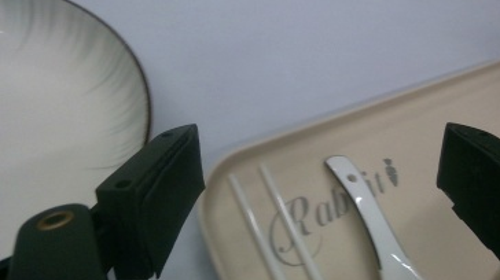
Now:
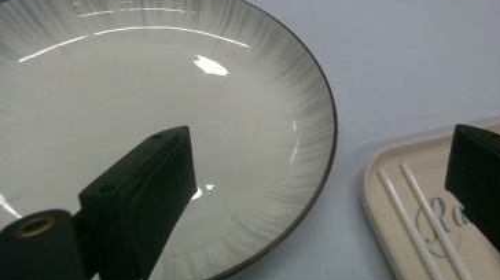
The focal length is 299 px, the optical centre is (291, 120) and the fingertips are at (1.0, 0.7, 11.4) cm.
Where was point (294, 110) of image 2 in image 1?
[114, 122]
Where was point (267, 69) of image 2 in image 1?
[87, 74]
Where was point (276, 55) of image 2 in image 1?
[97, 57]
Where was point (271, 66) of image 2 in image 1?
[92, 70]
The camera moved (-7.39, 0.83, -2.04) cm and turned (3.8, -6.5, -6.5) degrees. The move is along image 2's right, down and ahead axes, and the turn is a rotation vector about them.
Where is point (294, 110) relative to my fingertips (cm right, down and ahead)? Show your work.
Match in image 1: (114, 122)
Lens distortion: small
With the camera's turn undone = (114, 122) rotated by (-3.8, 6.5, 6.5) degrees = (157, 124)
Shift in x = 157 - 294 = -137 px
Pixels from centre = 157 - 291 = -134 px
Depth = (focal length × move right - pixels from centre × move ahead) / shift = (299 × (-7.39) - (-134) × (-2.04)) / (-137) = (-2209.61 - 273.36) / (-137) = -2482.97 / (-137) = 18.1 cm
Right of the camera = (x - centre x) × depth / focal length = (294 - 291) × 18.1 / 299 = 0.2 cm
Down from the camera = (y - centre y) × depth / focal length = (110 - 120) × 18.1 / 299 = -0.6 cm
From the fingertips = (right, down, depth) - fingertips = (0.2, -0.6, 18.1) - (1.0, 0.7, 11.4) = (-0.8, -1.3, 6.7) cm
Would closing now pinch that exact spot? no
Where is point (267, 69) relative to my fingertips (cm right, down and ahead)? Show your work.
Match in image 1: (87, 74)
Lens distortion: small
With the camera's turn undone = (87, 74) rotated by (-3.8, 6.5, 6.5) degrees = (140, 77)
Shift in x = 140 - 267 = -127 px
Pixels from centre = 140 - 291 = -151 px
Depth = (focal length × move right - pixels from centre × move ahead) / shift = (299 × (-7.39) - (-151) × (-2.04)) / (-127) = (-2209.61 - 308.04) / (-127) = -2517.65 / (-127) = 19.8 cm
Right of the camera = (x - centre x) × depth / focal length = (267 - 291) × 19.8 / 299 = -1.6 cm
Down from the camera = (y - centre y) × depth / focal length = (69 - 120) × 19.8 / 299 = -3.4 cm
From the fingertips = (right, down, depth) - fingertips = (-1.6, -3.4, 19.8) - (1.0, 0.7, 11.4) = (-2.6, -4.1, 8.4) cm
Would closing now pinch that exact spot? no
